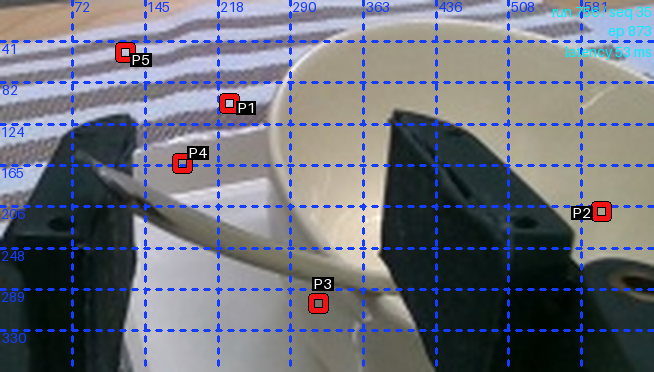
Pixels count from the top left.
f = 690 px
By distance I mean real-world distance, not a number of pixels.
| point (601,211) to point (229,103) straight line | 13.1 centimeters |
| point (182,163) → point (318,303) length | 9.3 centimeters |
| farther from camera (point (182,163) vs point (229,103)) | Point (229,103) |
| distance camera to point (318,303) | 14.6 centimeters |
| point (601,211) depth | 21.6 centimeters |
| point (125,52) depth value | 28.2 centimeters |
